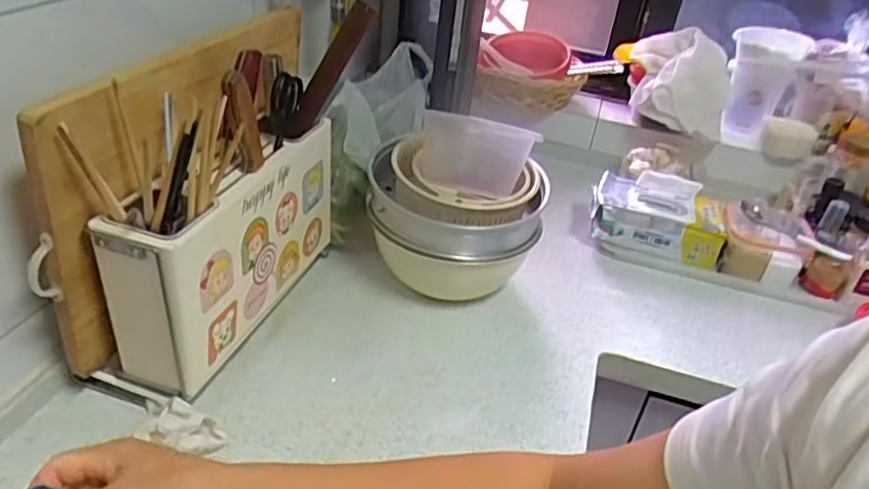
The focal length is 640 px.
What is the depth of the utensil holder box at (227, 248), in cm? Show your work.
Edges: (328, 119), (125, 377)
Physical size ~ 40.6 cm
Size in the image = sqrt((328 - 125)**2 + (377 - 119)**2) = 328 px
Distance from the camera = focal length * physical size / size in the image = 640 * 40.6 / 328 = 79.2 cm
